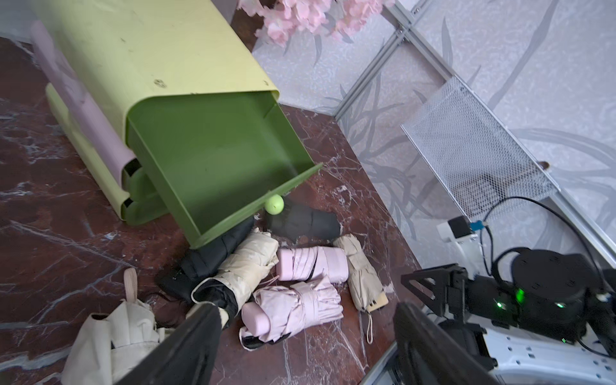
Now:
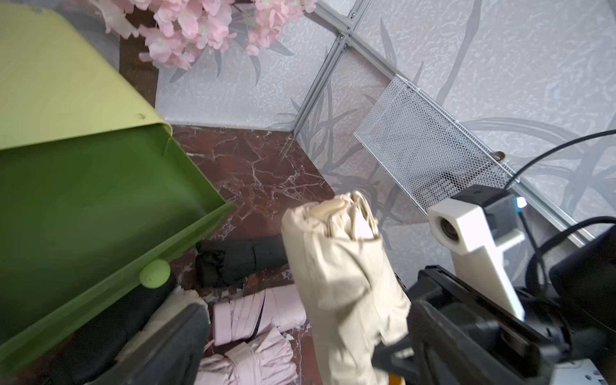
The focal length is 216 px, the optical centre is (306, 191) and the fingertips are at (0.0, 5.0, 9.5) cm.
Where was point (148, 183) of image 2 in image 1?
[255, 138]
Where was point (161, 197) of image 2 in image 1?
[263, 151]
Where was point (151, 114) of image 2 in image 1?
[271, 83]
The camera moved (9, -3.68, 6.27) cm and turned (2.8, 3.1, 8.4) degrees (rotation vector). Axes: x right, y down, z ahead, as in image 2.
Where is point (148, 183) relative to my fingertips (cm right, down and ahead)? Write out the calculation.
Same point in image 1: (255, 138)
Lens distortion: small
Corrected for the turn = (255, 138) rotated by (-2.8, -3.1, -8.4) degrees = (237, 157)
Disparity in x = 237 - 148 = 89 px
Pixels from centre = 237 - 306 = -69 px
Depth = (focal length * move right - pixels from centre * move ahead) / disparity = (216 * 9 - (-69) * 6.27) / 89 = (1944 - (-432.63)) / 89 = 2376.63 / 89 = 26.7 cm
Right of the camera = (x - centre x) * depth / focal length = (148 - 306) * 26.7 / 216 = -19.5 cm
Down from the camera = (y - centre y) * depth / focal length = (183 - 191) * 26.7 / 216 = -1.0 cm
From the fingertips = (right, down, depth) - fingertips = (-19.5, -1.0, 26.7) - (0.0, 5.0, 9.5) = (-19.5, -6.0, 17.2) cm
Between the fingers? no
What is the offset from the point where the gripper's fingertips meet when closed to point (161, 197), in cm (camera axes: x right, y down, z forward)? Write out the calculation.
Same point in image 1: (263, 151)
Lens distortion: small
Corrected for the turn = (263, 151) rotated by (-2.8, -3.1, -8.4) degrees = (246, 169)
Disparity in x = 246 - 161 = 85 px
Pixels from centre = 246 - 306 = -60 px
Depth = (focal length * move right - pixels from centre * move ahead) / disparity = (216 * 9 - (-60) * 6.27) / 85 = (1944 - (-376.2)) / 85 = 2320.2 / 85 = 27.3 cm
Right of the camera = (x - centre x) * depth / focal length = (161 - 306) * 27.3 / 216 = -18.3 cm
Down from the camera = (y - centre y) * depth / focal length = (197 - 191) * 27.3 / 216 = 0.8 cm
From the fingertips = (right, down, depth) - fingertips = (-18.3, 0.8, 27.3) - (0.0, 5.0, 9.5) = (-18.3, -4.2, 17.8) cm
Between the fingers? no
